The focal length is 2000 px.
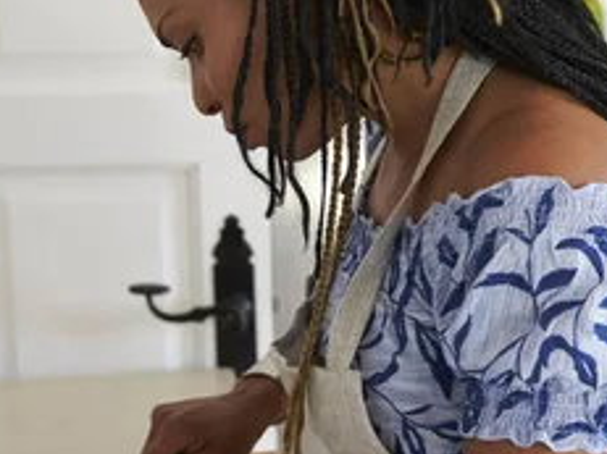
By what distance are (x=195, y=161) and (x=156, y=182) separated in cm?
7

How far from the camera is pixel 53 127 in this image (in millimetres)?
2853

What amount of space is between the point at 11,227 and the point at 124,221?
0.16 metres

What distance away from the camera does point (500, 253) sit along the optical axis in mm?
1439

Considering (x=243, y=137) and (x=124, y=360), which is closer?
(x=243, y=137)

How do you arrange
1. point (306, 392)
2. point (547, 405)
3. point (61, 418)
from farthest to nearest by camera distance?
point (61, 418), point (306, 392), point (547, 405)

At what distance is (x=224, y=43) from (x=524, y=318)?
0.33 meters

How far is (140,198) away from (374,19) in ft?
4.52

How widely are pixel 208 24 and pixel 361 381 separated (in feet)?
1.01

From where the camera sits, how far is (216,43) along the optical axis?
5.12ft

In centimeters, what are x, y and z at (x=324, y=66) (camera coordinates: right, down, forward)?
(2, -12, 154)

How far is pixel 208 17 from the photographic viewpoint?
61.2 inches

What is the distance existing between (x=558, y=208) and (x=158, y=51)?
1.49 metres

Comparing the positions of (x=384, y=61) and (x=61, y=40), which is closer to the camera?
(x=384, y=61)

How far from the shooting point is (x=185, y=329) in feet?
9.65

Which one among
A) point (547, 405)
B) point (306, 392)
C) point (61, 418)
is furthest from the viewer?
point (61, 418)

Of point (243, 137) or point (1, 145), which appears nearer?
point (243, 137)

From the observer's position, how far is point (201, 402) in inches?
78.1

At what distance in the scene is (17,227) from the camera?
2893 millimetres

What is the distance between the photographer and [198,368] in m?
2.96

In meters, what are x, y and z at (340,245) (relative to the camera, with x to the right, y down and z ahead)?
(0.03, 0.02, 1.72)

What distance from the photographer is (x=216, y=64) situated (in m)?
1.57

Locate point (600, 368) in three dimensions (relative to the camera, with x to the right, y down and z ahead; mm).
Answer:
(209, 100, 1397)
